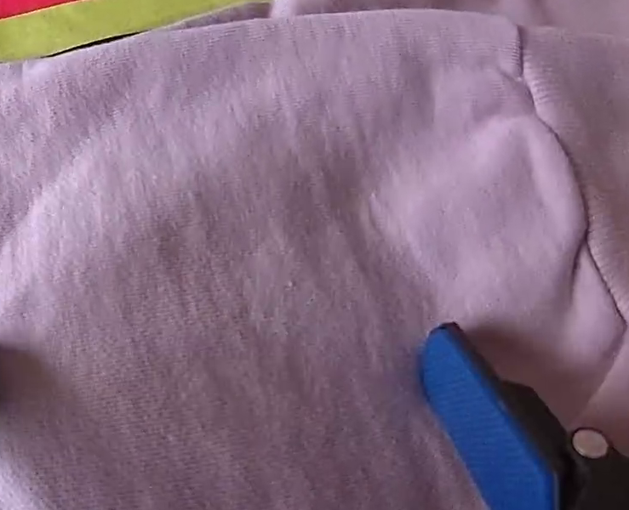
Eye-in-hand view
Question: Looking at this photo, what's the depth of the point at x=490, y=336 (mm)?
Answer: 116

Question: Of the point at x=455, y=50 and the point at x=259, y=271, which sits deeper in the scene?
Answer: point at x=455, y=50

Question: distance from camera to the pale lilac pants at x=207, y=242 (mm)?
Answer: 114

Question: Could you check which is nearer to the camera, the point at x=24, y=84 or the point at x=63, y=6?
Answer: point at x=24, y=84

